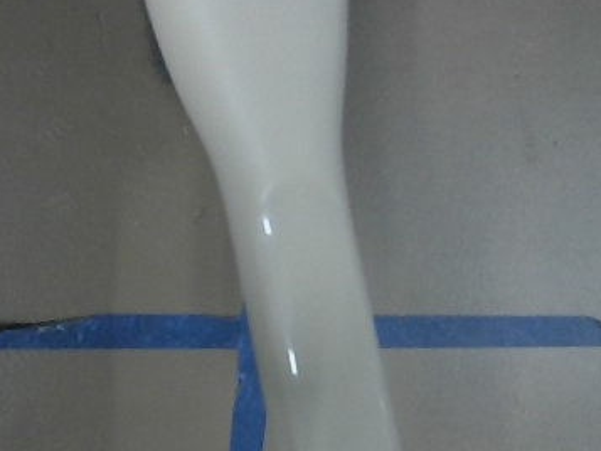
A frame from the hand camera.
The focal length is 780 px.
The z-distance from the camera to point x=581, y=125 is 8.7 in.
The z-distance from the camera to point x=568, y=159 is 8.7 in.
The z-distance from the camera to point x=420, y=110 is 8.1 in.
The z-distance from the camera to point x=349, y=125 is 8.0 in.
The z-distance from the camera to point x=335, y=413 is 5.7 in.
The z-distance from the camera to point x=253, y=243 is 5.7 in.
